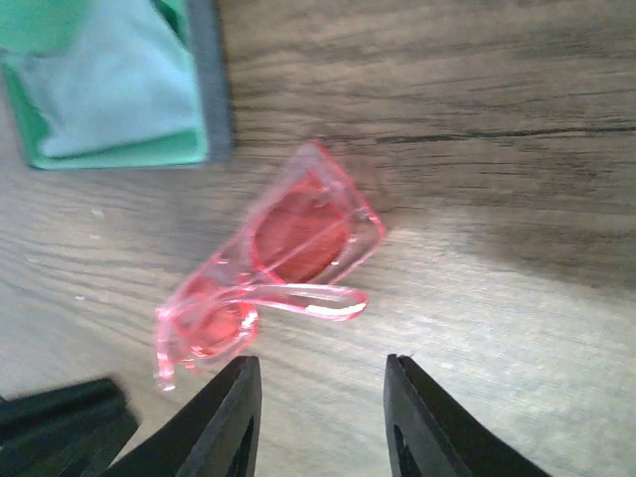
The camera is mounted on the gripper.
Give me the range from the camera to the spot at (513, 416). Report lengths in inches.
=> The camera sees the spot at (513, 416) at a depth of 5.0 in.
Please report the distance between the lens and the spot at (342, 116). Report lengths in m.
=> The range from the camera to the spot at (342, 116) is 0.131 m.
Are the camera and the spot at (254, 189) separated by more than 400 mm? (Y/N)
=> N
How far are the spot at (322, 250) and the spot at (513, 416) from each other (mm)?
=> The spot at (322, 250) and the spot at (513, 416) are 86 mm apart.
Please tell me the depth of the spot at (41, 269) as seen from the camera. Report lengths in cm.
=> The camera is separated from the spot at (41, 269) by 30.9 cm.
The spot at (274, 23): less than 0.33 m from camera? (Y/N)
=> Y
